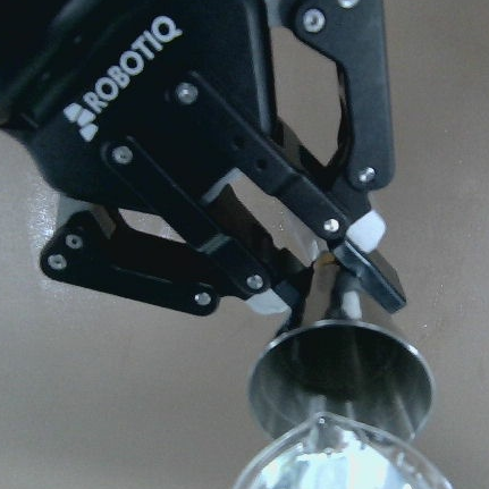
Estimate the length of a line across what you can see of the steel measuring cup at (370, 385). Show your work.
Actual size ≈ 4.4 cm
Endpoints: (279, 332), (426, 418)
Apparent size = √((426 - 279)² + (418 - 332)²) = 170 px
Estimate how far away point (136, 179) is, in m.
0.154
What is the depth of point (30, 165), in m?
0.431
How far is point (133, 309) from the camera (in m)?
0.458
